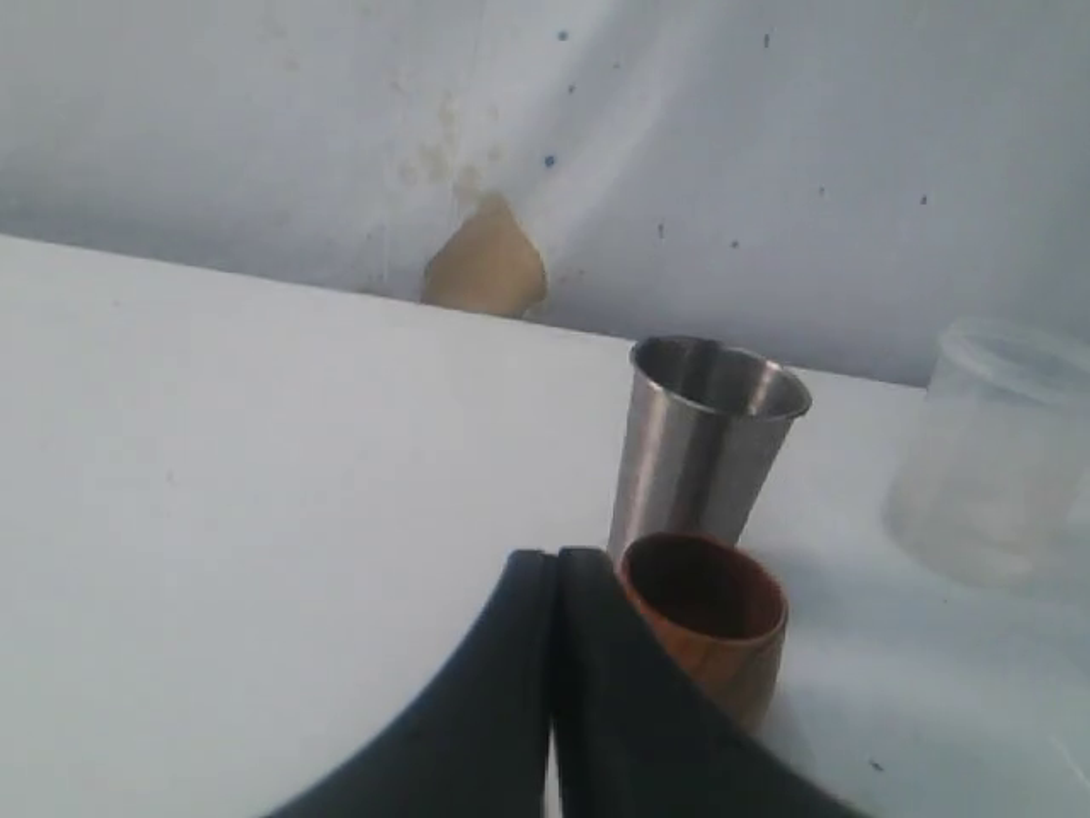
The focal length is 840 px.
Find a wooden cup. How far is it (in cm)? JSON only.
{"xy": [712, 605], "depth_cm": 36.9}
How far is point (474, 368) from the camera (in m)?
0.653
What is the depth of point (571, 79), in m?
0.708
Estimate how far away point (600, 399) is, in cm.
64.6
